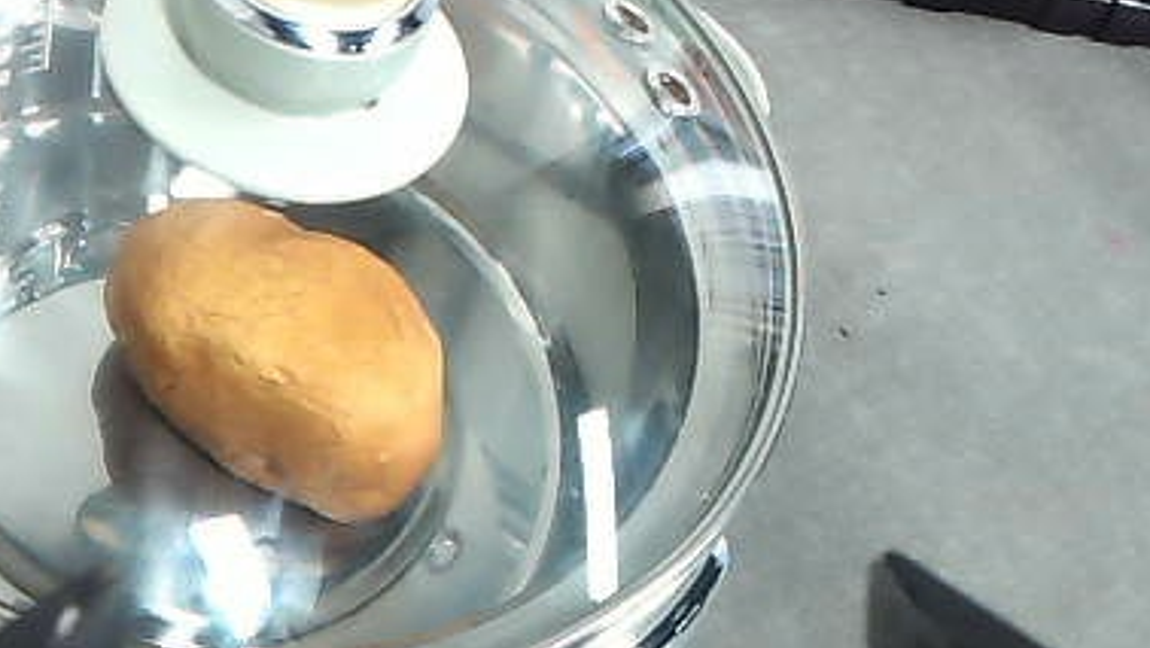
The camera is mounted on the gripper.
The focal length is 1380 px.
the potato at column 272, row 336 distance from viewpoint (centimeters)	31
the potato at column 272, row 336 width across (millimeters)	60
